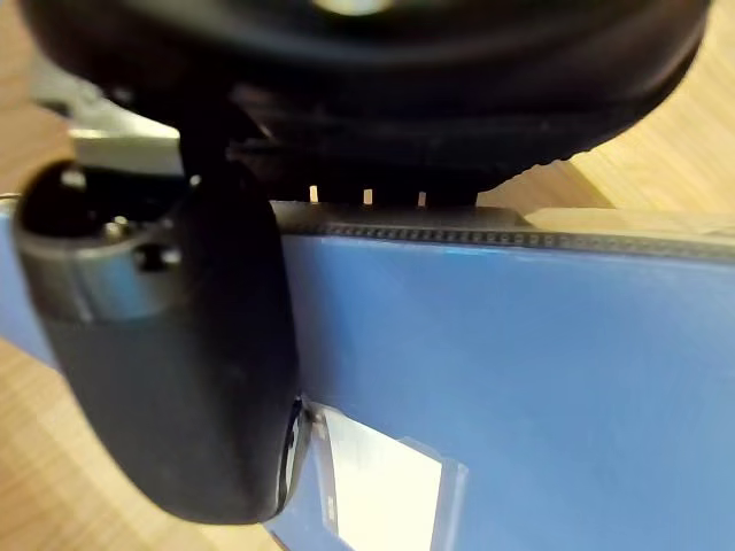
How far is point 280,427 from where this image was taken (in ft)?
0.242

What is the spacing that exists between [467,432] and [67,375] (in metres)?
0.075

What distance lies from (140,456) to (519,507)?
3.19 inches

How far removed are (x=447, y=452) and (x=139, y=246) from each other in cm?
6.9

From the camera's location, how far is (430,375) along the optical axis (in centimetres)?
6.2

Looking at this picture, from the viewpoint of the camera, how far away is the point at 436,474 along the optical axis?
8.1 cm

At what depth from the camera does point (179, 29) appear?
36 mm

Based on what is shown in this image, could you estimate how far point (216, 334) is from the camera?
1.88 inches

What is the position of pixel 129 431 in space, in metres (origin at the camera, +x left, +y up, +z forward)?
(0.046, -0.029, 0.065)

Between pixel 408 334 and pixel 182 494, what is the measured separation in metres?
0.058

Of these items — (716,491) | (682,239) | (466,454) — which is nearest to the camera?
(682,239)

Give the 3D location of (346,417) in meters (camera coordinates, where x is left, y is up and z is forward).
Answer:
(0.006, -0.032, 0.081)

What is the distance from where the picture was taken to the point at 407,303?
0.057 m

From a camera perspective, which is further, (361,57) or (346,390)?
(346,390)

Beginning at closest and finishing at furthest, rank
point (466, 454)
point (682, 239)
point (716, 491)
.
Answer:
point (682, 239)
point (716, 491)
point (466, 454)

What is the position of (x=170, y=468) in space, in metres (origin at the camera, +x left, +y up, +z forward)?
(0.040, -0.037, 0.068)

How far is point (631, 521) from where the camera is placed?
66 millimetres

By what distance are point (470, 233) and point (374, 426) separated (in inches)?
1.93

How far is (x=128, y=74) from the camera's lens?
34 millimetres

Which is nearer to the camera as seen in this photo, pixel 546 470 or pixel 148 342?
pixel 148 342

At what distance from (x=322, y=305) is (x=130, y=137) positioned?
38mm

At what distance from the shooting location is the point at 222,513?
7.5 cm

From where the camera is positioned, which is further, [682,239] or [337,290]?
[337,290]
